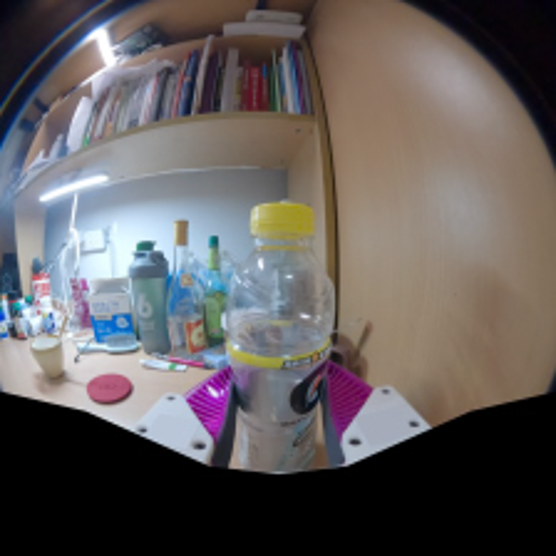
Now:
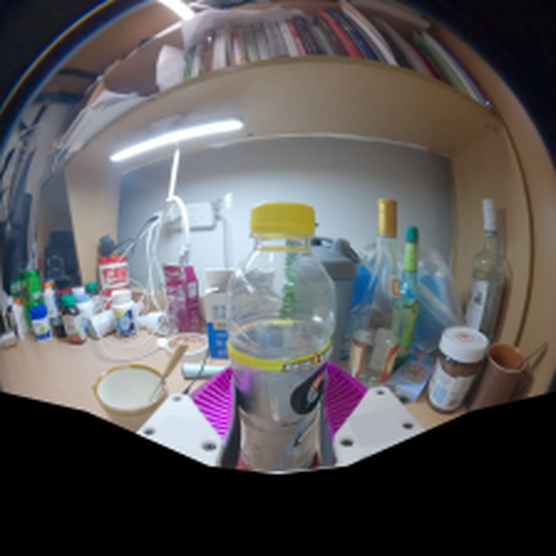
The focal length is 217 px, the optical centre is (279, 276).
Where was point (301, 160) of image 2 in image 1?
[164, 190]
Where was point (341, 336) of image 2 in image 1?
[162, 319]
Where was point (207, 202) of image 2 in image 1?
[100, 230]
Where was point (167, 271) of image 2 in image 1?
[72, 284]
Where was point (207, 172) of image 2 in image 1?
[101, 204]
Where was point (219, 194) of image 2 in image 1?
[108, 222]
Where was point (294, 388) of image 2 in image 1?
moved
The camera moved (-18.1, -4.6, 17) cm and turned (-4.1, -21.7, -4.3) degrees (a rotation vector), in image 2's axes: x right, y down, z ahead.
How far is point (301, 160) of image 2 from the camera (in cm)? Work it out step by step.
Match in image 1: (164, 190)
Lens distortion: too large to triangulate
Estimated depth ≈ 54.9 cm
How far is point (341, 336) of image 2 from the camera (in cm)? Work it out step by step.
Match in image 1: (162, 319)
Lens distortion: too large to triangulate
Estimated depth ≈ 30.2 cm
